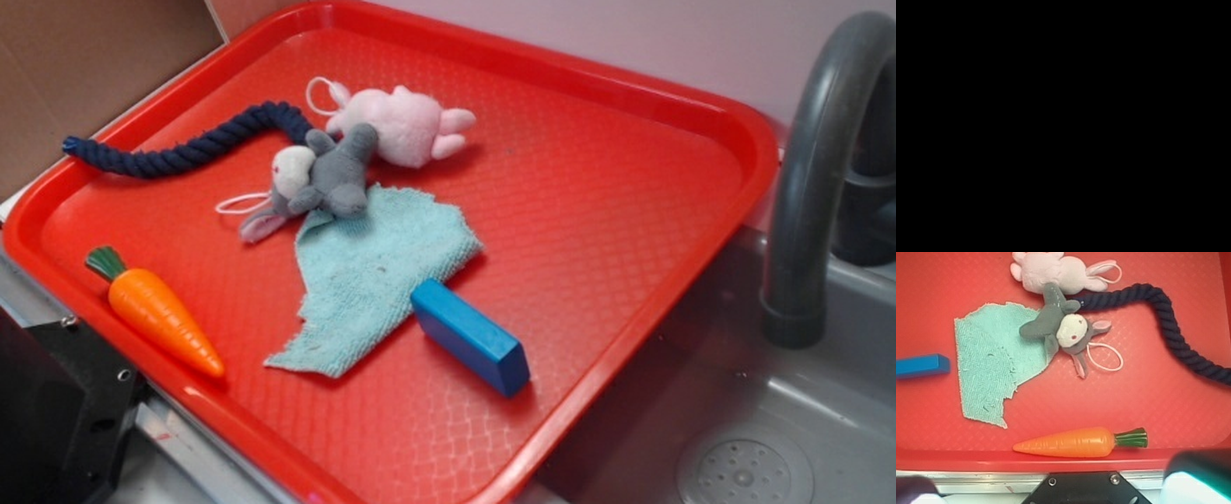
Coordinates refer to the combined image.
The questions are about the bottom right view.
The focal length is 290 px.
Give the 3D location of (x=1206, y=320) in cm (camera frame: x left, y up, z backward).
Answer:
(-15.1, 6.0, -29.9)

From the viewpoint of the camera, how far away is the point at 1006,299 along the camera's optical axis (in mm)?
296

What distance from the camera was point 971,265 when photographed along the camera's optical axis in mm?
299

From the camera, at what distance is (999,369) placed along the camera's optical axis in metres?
0.28

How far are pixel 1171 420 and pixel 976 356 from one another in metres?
0.21

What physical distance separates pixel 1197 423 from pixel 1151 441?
52 mm

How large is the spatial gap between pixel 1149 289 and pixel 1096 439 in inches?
6.34

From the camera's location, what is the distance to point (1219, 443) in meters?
0.28

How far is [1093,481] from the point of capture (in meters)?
0.26

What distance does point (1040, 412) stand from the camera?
28.5 centimetres

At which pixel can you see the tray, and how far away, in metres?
(1202, 426), 0.287 metres

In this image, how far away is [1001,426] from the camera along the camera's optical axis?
282 millimetres

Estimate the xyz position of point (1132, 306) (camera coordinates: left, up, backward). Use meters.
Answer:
(-0.072, 0.075, -0.298)

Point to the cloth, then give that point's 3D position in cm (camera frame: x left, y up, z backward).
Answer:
(990, 361), at (7.3, 1.6, -28.5)

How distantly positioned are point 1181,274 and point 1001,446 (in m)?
0.26

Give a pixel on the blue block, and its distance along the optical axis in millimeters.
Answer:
[915,366], 260 millimeters

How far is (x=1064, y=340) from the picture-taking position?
0.27m
